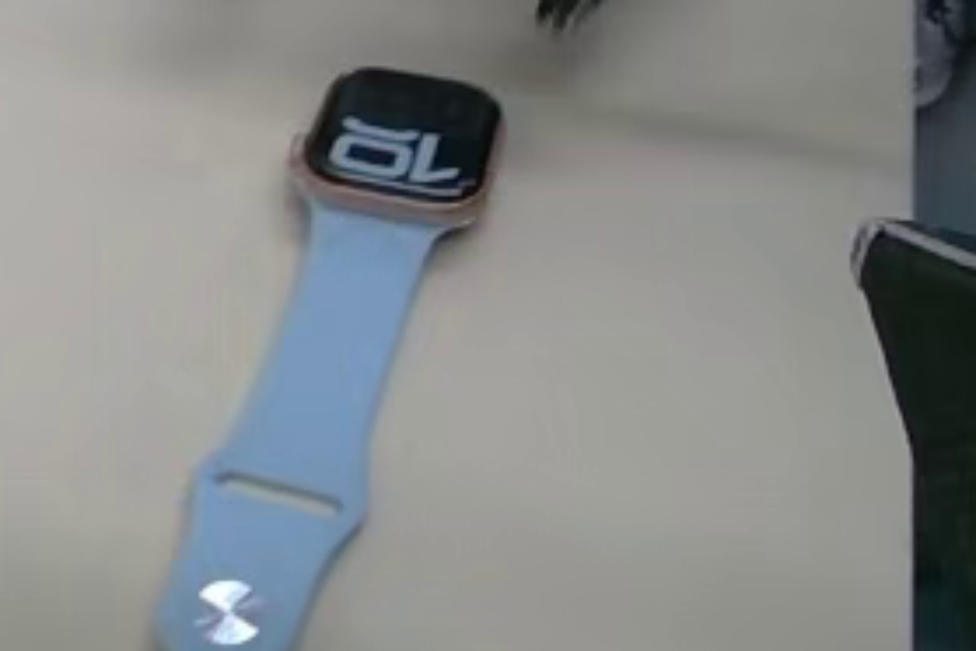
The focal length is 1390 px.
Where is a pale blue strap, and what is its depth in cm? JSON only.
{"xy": [257, 554], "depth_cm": 21.1}
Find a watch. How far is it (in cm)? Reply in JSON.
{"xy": [397, 152], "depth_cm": 26.6}
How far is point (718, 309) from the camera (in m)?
0.24
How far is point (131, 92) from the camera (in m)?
0.29
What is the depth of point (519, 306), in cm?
24.4
